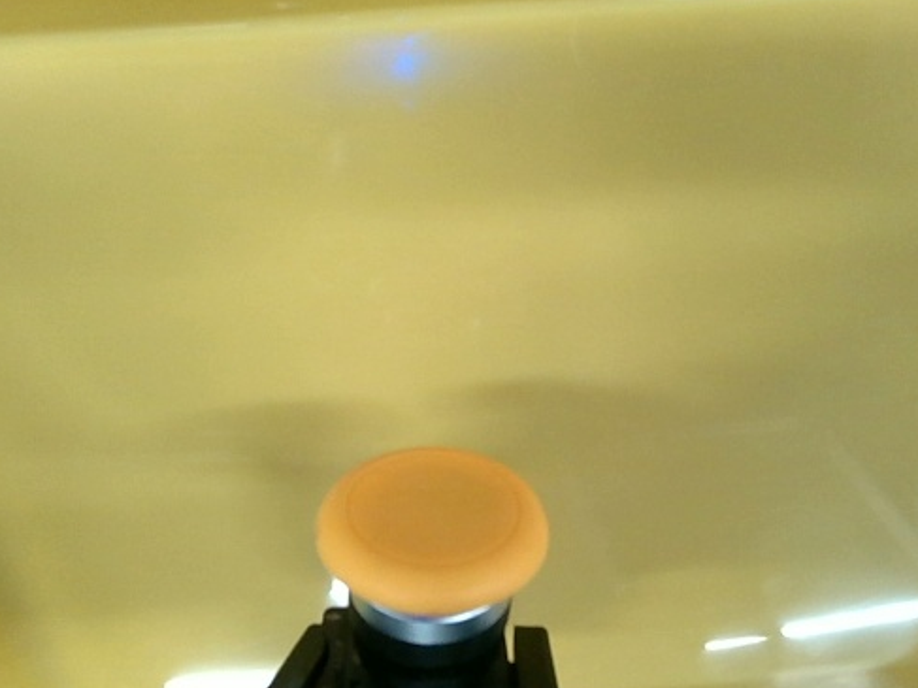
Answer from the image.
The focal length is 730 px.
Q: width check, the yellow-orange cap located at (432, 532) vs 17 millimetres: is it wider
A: Yes.
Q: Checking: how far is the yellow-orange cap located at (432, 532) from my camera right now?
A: 0.126 metres.
